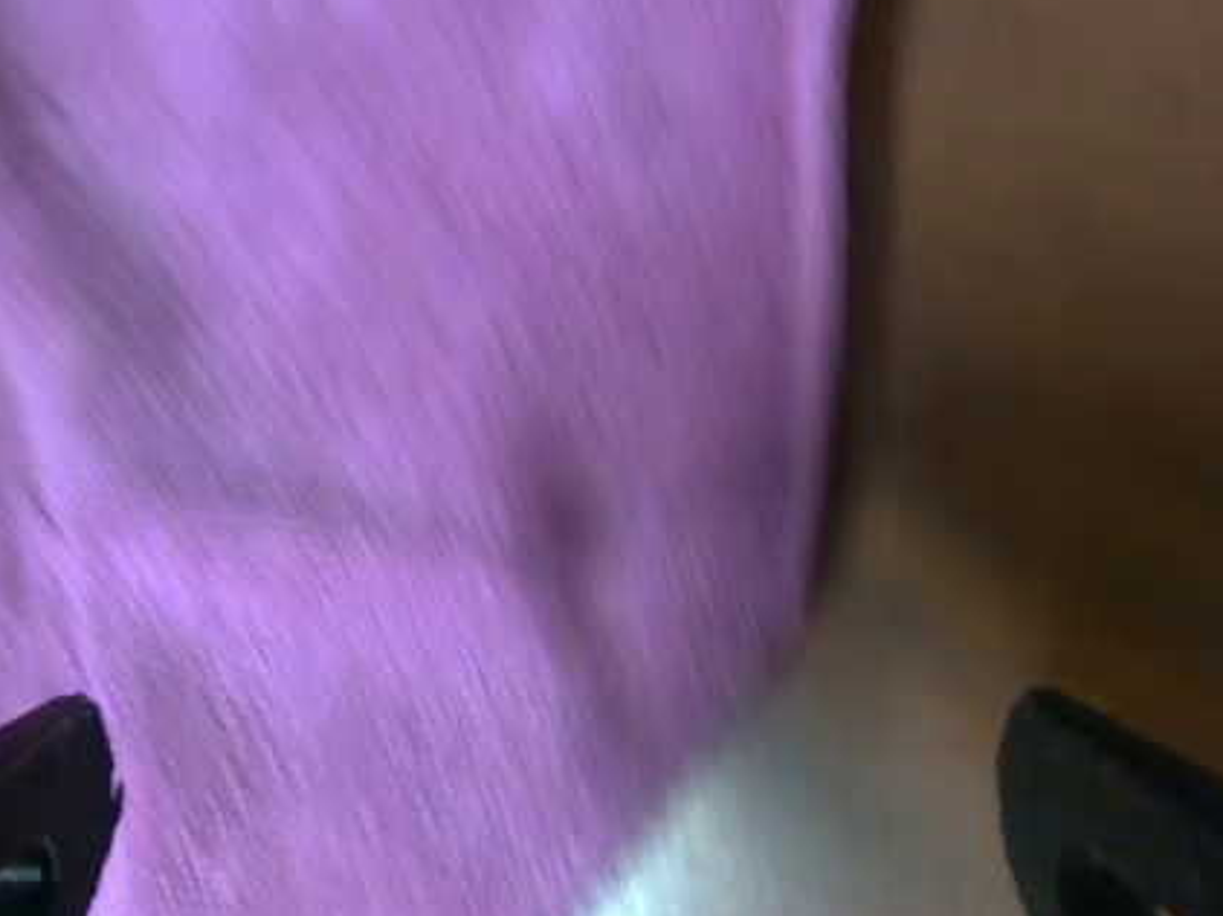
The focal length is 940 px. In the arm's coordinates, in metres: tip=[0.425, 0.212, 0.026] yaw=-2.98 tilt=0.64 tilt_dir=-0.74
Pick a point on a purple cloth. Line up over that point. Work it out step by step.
Purple cloth: pixel (233, 273)
Going straight down, the gripper lands at: (650, 697)
Error right in the image ≈ -0.073 m
Error up in the image ≈ 0.064 m
Image right, in the arm's axes = (cos(yaw), sin(yaw)) = (cos(-2.98), sin(-2.98)) = (-0.987, -0.161)
Image up, in the arm's axes = (-sin(yaw), cos(yaw)) = (0.161, -0.987)
Move = error right × image right + error up × image up = -0.073 × (-0.987, -0.161) + 0.064 × (0.161, -0.987) = (0.082, -0.051) m
Target = tip + move = (0.425, 0.212) + (0.082, -0.051) = (0.507, 0.161) m
Length of the move = √(0.082² + (-0.051)²) = 0.097 m
Already lined up (within 0.02 m)? 0.097 ≥ 0.02, so no
